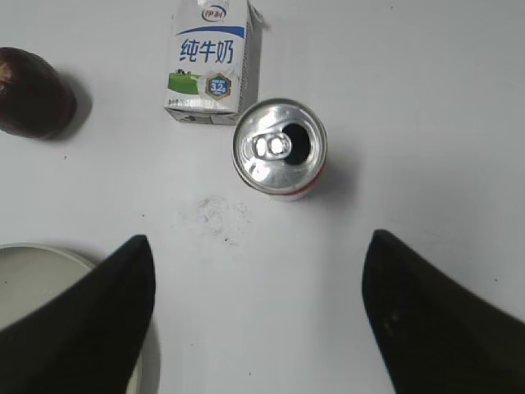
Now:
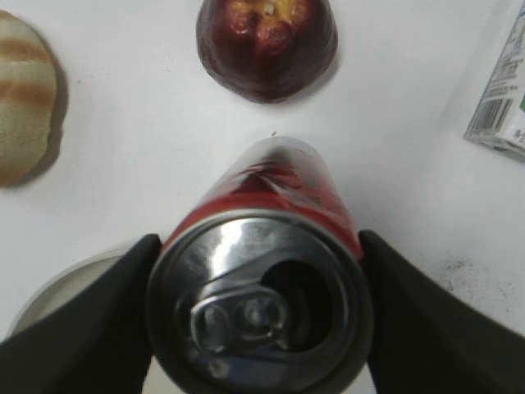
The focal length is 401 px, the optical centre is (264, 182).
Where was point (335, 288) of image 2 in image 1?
moved
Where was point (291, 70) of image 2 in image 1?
[22, 107]
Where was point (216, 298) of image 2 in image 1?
out of view
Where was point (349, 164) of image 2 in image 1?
[116, 160]
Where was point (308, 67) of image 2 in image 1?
[38, 103]
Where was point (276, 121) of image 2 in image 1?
[63, 149]
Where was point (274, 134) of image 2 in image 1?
[63, 158]
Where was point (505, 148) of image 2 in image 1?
[185, 115]
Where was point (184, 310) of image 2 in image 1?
moved
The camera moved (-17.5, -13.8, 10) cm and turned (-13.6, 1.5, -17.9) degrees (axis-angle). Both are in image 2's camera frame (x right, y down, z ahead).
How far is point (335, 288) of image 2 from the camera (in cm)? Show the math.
Match in image 1: it moved, so can't triangulate
Depth ~ 9.0 cm
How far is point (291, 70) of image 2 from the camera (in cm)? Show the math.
Match in image 1: (22, 107)
Lens distortion: small
With the camera's turn undone = (22, 107) rotated by (13.6, -1.5, 17.9) degrees = (37, -83)
Parallax in x = 37 - 291 = -254 px
Pixels from centre = 37 - 264 = -227 px
Depth = (focal length * move right - pixels from centre * move ahead) / parallax = (401 * (-17.5) - (-227) * 10) / (-254) = (-7017.5 - (-2270)) / (-254) = -4747.5 / (-254) = 18.7 cm
